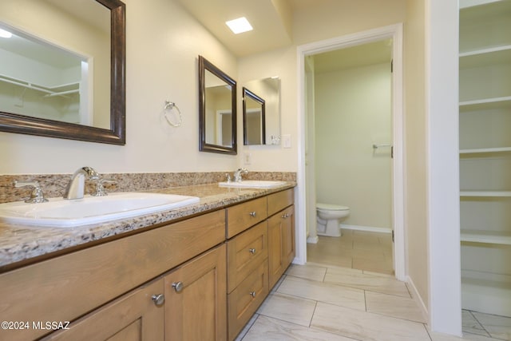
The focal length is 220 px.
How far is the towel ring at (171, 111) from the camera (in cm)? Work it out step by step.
Edge pixels: (168, 100), (175, 127)
Physical size ≈ 18.1 cm
Apparent size = √((175 − 168)² + (127 − 100)²) = 28 px
Depth = focal length × physical size / apparent size = 220 × 18.1 / 28 = 142.2 cm
